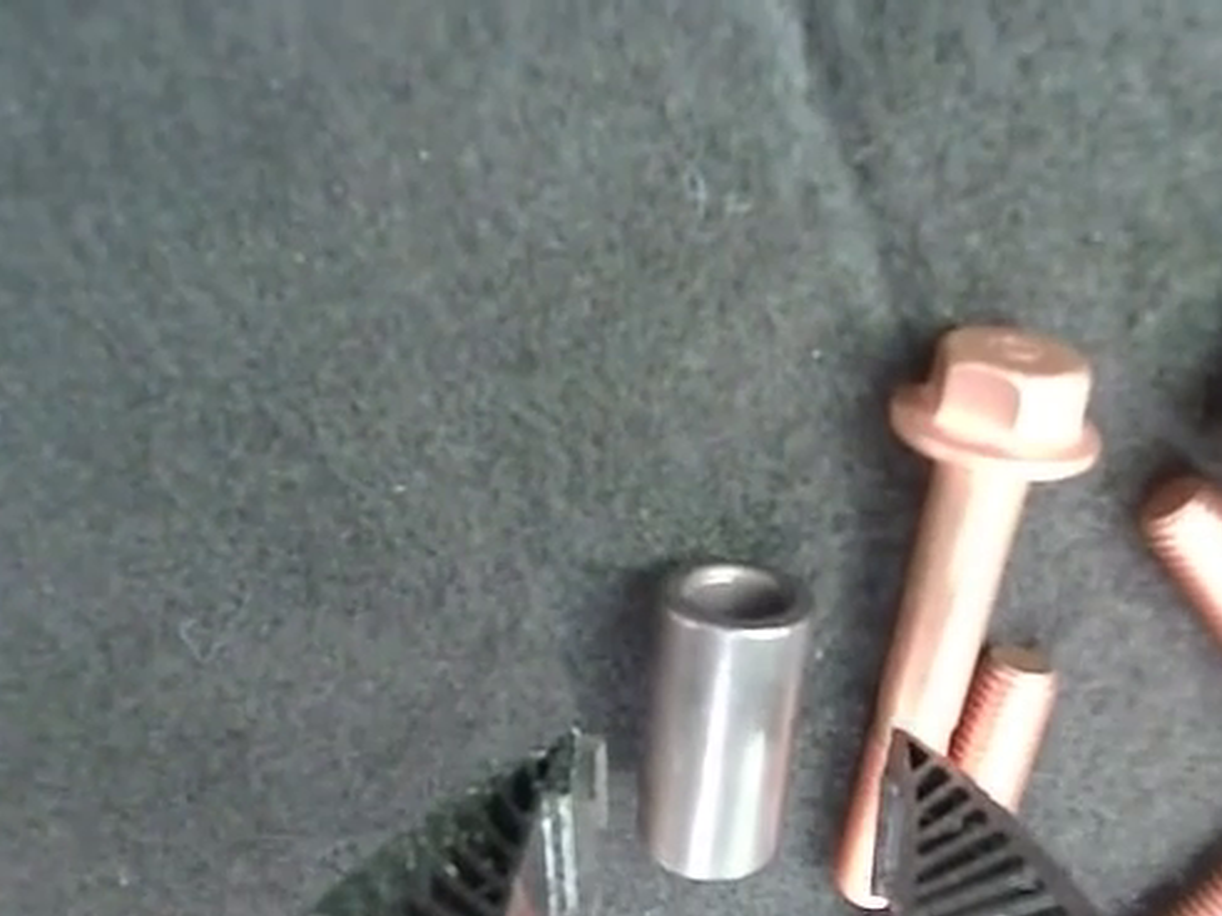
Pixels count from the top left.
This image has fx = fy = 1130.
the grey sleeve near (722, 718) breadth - 1.8 centimetres
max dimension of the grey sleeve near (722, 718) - 4.0 centimetres
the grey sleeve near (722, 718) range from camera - 13.3 centimetres
